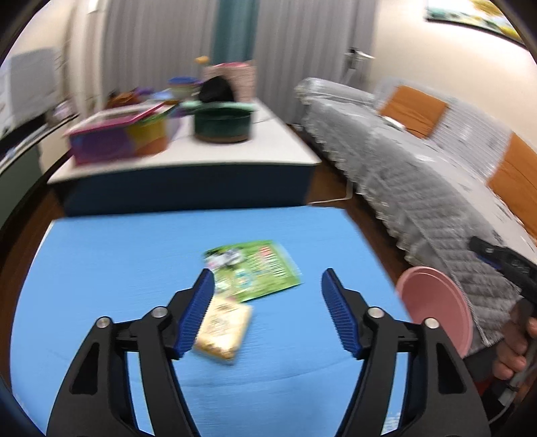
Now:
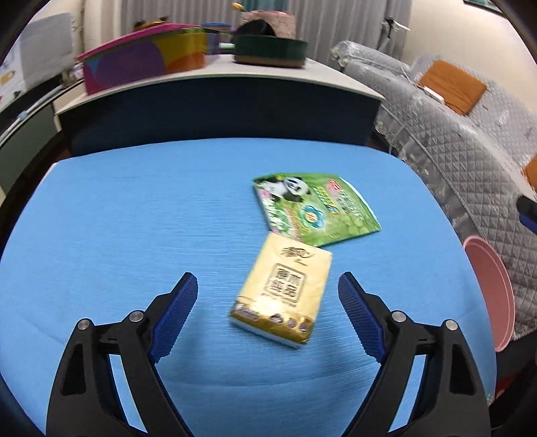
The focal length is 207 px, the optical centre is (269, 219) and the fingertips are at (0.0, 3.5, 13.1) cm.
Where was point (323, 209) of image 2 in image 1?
[252, 273]
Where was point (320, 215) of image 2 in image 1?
[249, 278]
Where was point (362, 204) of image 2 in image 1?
[288, 264]
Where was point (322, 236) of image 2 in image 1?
[248, 294]
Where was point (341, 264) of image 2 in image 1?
[262, 312]
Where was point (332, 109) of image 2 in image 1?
[269, 182]
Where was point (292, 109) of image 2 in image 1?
[236, 186]
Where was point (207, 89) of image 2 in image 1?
[168, 175]
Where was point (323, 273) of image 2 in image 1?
[245, 320]
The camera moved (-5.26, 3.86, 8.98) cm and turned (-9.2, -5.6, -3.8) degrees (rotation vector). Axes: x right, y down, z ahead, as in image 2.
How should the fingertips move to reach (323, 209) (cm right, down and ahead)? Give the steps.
Match in image 1: (252, 273)
Lens distortion: small
With the camera's turn undone = (252, 273) rotated by (9.2, 5.6, 3.8) degrees = (270, 238)
Disparity in x = 270 − 323 = -53 px
Pixels from centre = 270 − 269 = 1 px
Depth = (focal length × move right − pixels from centre × move ahead) / disparity = (207 × (-5.26) − 1 × 8.98) / (-53) = (-1088.82 − 8.98) / (-53) = -1097.8 / (-53) = 20.7 cm
Right of the camera ≈ 5.6 cm
Down from the camera ≈ -0.9 cm
Offset = (right, down, depth) − fingertips = (5.6, -0.9, 20.7) − (0.0, 3.5, 13.1) = (5.6, -4.4, 7.6) cm
Is that point where the fingertips would close? no
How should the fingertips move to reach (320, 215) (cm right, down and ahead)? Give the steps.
Match in image 1: (249, 278)
Lens distortion: small
With the camera's turn undone = (249, 278) rotated by (9.2, 5.6, 3.8) degrees = (267, 242)
Disparity in x = 267 − 320 = -53 px
Pixels from centre = 267 − 269 = -2 px
Depth = (focal length × move right − pixels from centre × move ahead) / disparity = (207 × (-5.26) − (-2) × 8.98) / (-53) = (-1088.82 − (-17.96)) / (-53) = -1070.86 / (-53) = 20.2 cm
Right of the camera ≈ 5.1 cm
Down from the camera ≈ -0.3 cm
Offset = (right, down, depth) − fingertips = (5.1, -0.3, 20.2) − (0.0, 3.5, 13.1) = (5.1, -3.8, 7.1) cm
Is that point where the fingertips would close? no
